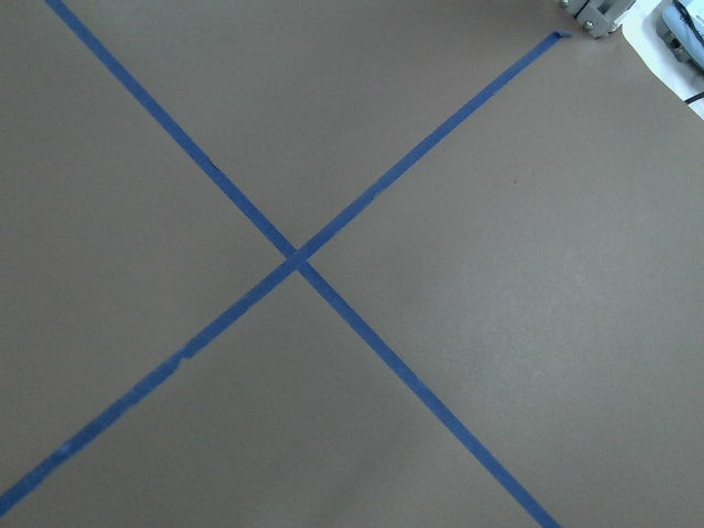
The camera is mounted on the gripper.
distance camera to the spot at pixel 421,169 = 41.3 centimeters
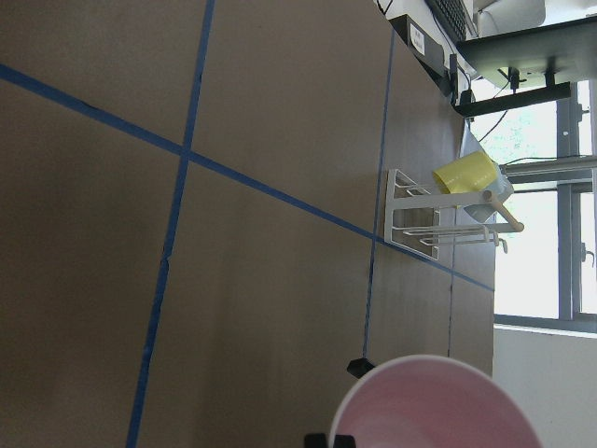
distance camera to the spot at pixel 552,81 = 112.3 centimeters
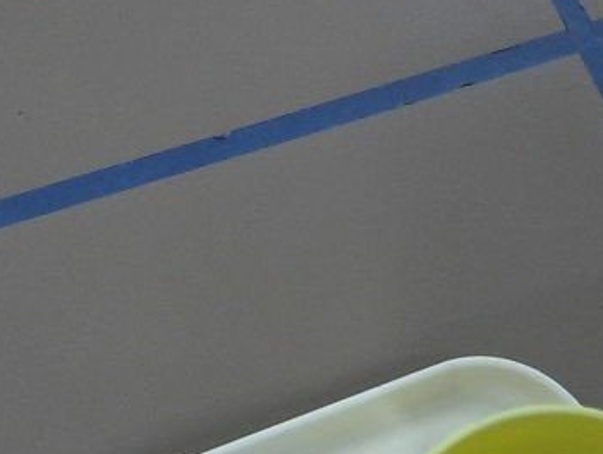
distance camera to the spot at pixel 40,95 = 27.5 centimeters
